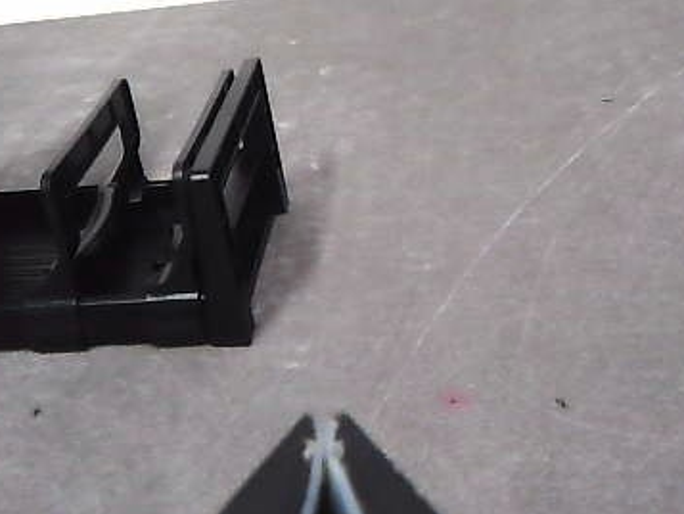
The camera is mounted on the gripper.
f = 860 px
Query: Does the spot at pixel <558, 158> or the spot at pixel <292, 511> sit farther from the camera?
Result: The spot at pixel <558, 158>.
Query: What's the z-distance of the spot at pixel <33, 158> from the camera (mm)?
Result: 535 millimeters.
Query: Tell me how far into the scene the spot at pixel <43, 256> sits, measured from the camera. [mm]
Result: 409 millimeters.
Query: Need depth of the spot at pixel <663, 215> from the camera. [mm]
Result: 389 millimeters.
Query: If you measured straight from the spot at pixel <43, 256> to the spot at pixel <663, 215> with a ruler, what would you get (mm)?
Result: 287 millimeters.
